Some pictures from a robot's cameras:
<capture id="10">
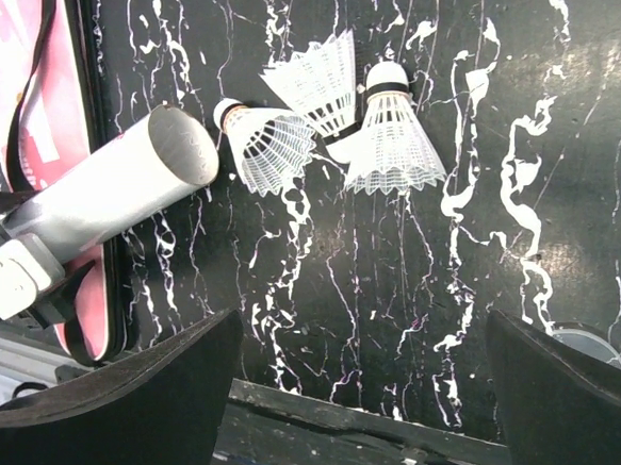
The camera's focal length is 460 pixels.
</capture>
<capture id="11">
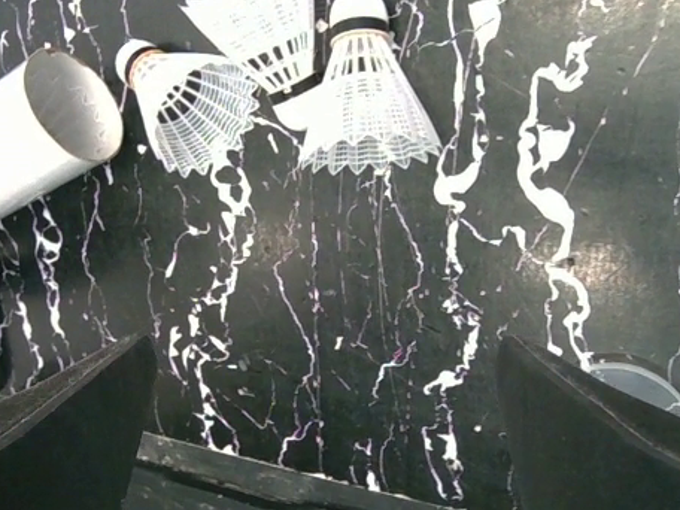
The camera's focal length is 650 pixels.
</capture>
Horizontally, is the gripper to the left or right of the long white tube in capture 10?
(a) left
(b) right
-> b
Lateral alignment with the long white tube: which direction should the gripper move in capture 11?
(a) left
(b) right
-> a
